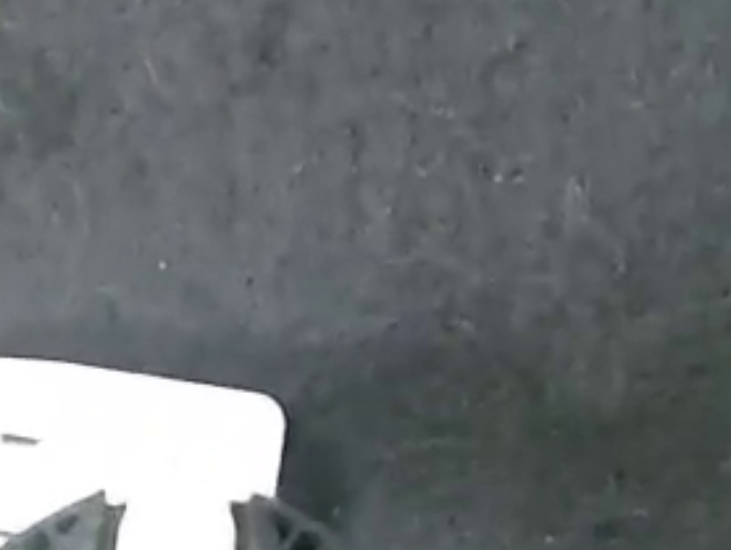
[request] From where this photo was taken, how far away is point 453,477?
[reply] The depth of point 453,477 is 15.3 cm.
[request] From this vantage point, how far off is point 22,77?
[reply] Looking through the camera, point 22,77 is about 15.9 cm away.
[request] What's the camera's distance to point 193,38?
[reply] In this image, the depth of point 193,38 is roughly 15.7 cm.
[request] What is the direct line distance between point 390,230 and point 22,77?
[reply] The distance separating point 390,230 and point 22,77 is roughly 5.4 cm.
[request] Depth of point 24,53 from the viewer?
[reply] Along the camera's viewing axis, point 24,53 is 15.9 cm out.
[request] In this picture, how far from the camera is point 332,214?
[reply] In this image, the depth of point 332,214 is roughly 15.5 cm.
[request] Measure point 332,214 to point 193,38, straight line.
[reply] distance from point 332,214 to point 193,38 is roughly 2.9 cm
